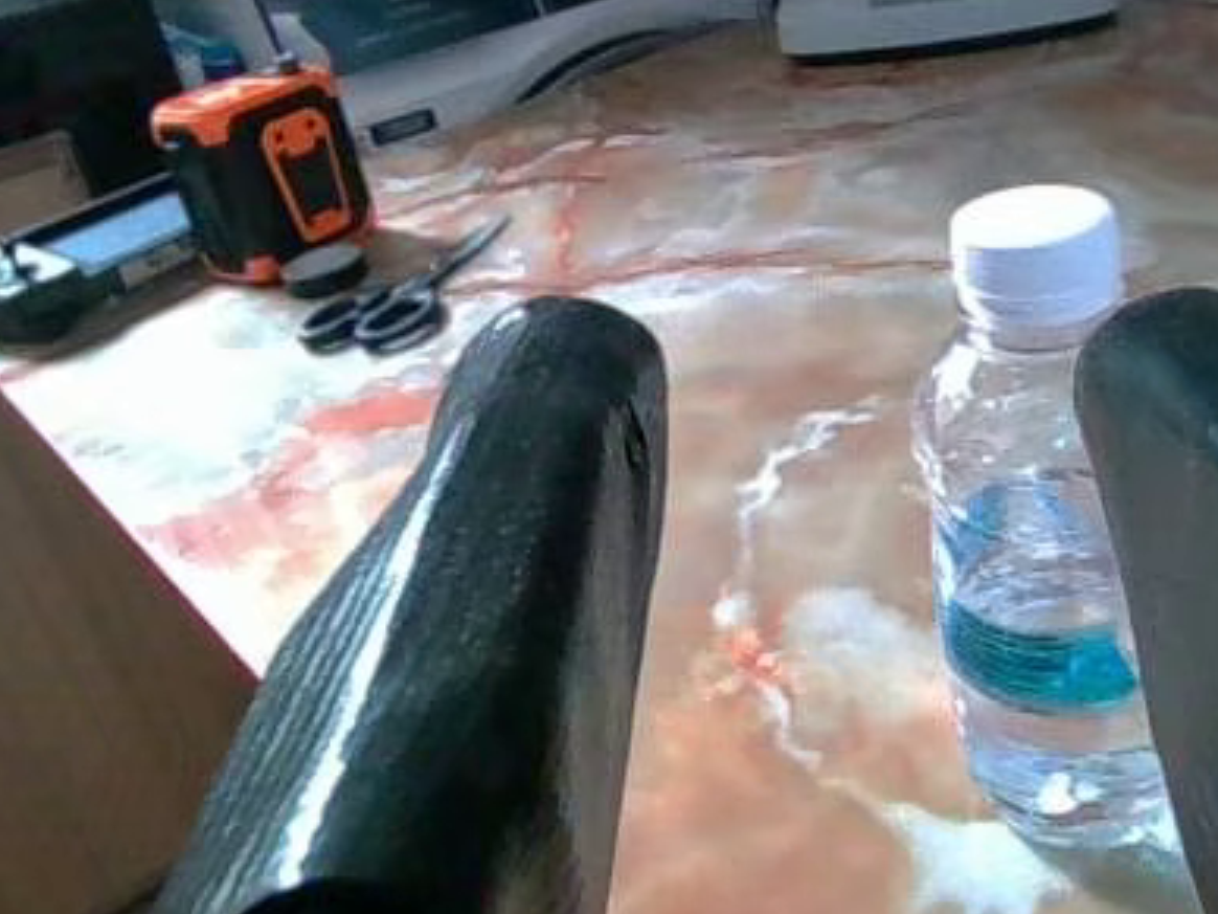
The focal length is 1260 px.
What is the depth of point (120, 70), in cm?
99.7
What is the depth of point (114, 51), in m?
0.990
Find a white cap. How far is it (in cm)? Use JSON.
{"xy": [1037, 252], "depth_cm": 21.6}
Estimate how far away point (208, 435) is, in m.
0.503
